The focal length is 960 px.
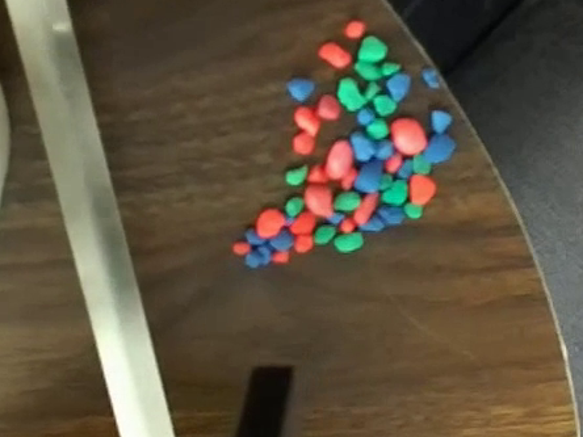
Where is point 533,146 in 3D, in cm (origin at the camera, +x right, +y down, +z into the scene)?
(28.2, -8.4, 111.1)

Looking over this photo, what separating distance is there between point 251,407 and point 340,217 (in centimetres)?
14.4

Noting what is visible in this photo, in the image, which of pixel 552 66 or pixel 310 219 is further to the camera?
pixel 552 66

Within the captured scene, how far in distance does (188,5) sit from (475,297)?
0.126 meters

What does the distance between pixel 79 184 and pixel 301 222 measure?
0.062 m

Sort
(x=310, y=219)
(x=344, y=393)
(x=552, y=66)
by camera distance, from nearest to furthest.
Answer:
(x=310, y=219)
(x=344, y=393)
(x=552, y=66)

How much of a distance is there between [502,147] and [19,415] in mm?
918

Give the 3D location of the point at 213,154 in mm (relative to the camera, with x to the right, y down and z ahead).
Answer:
(-21, -17, 266)

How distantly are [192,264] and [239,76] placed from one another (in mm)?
56

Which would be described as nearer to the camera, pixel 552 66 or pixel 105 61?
pixel 105 61

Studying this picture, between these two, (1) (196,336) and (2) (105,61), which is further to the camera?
(1) (196,336)

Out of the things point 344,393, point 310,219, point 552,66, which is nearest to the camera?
point 310,219

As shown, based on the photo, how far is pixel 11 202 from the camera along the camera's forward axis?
0.263 m

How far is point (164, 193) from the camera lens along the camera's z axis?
10.57 inches

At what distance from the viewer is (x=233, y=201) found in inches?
10.74

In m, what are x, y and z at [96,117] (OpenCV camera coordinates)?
(-0.050, -0.026, 0.257)

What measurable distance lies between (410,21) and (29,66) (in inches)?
47.52

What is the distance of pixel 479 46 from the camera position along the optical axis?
1363 mm

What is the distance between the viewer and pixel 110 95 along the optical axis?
255 mm

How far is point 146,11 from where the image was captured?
0.247m

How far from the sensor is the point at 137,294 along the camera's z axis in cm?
27.6

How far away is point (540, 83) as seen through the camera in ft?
3.785

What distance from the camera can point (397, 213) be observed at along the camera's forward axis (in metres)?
0.280
